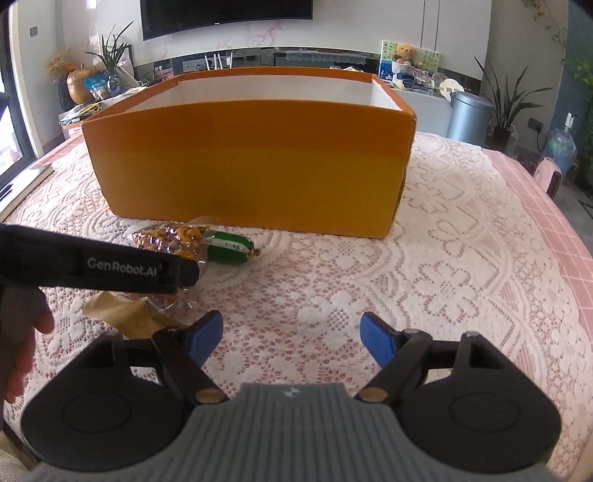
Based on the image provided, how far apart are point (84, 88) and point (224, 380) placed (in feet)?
8.28

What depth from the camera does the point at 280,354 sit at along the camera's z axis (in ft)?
0.55

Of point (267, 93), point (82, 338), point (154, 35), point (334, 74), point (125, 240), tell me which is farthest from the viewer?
point (154, 35)

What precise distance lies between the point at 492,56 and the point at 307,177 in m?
2.11

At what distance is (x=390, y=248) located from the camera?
23.7 centimetres

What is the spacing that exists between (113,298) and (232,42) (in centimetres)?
195.1

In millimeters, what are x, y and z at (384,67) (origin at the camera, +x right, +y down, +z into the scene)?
(588, -1178, 1443)

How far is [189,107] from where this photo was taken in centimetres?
17.7

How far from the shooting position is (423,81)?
136.6 centimetres

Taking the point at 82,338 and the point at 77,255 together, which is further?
the point at 82,338

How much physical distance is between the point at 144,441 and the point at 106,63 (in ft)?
7.98

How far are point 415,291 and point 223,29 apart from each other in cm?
200.3

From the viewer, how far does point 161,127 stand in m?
0.19

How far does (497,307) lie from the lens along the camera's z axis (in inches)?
7.36

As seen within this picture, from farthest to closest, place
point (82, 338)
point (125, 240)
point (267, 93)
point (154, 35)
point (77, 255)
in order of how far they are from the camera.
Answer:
1. point (154, 35)
2. point (267, 93)
3. point (125, 240)
4. point (82, 338)
5. point (77, 255)

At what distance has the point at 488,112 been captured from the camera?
1.11 m

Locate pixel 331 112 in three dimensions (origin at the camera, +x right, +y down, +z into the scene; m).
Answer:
(0.026, -0.093, 0.170)

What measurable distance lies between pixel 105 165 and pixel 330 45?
178.0 centimetres

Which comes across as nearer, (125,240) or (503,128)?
(125,240)

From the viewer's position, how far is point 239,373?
15.7cm

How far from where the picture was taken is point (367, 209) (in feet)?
0.73

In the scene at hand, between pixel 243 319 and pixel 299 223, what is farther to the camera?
pixel 299 223

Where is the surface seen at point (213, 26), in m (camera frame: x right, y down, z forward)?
(-0.540, -1.511, 1.365)
